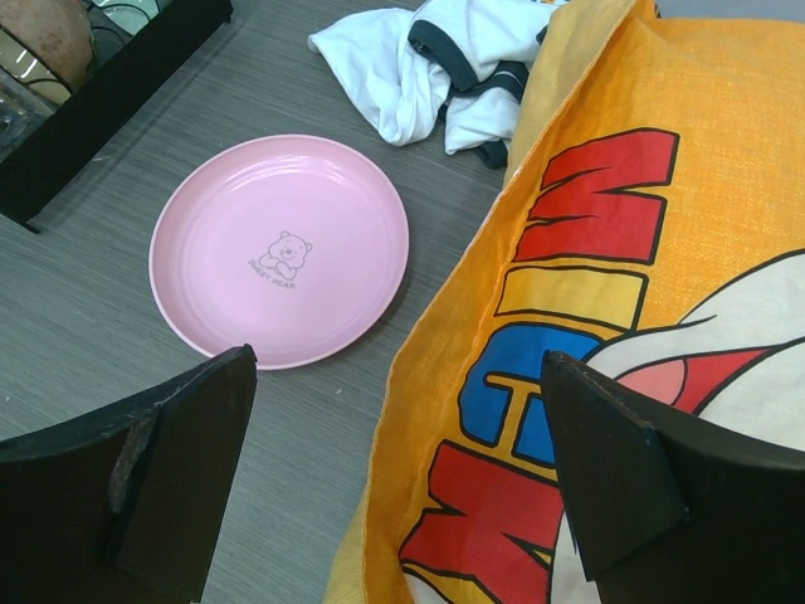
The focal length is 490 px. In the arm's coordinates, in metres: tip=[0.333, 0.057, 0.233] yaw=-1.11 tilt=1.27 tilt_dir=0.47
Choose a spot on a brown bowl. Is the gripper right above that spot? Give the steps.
Brown bowl: at (52, 28)
Going straight down, the gripper lands at: (399, 404)
Offset right in the image ≈ -0.259 m
Offset up in the image ≈ 0.281 m
Image right, in the arm's axes = (cos(yaw), sin(yaw)) = (cos(-1.11), sin(-1.11)) = (0.445, -0.896)
Image up, in the arm's axes = (-sin(yaw), cos(yaw)) = (0.896, 0.445)
Move = offset right * image right + offset up * image up = -0.259 * (0.445, -0.896) + 0.281 * (0.896, 0.445) = (0.137, 0.357) m
New position = tip + move = (0.333, 0.057) + (0.137, 0.357) = (0.470, 0.414) m
Distance to move = sqrt(0.137^2 + 0.357^2) = 0.382 m
Lined up (within 0.02 m)? 0.382 >= 0.02, so no
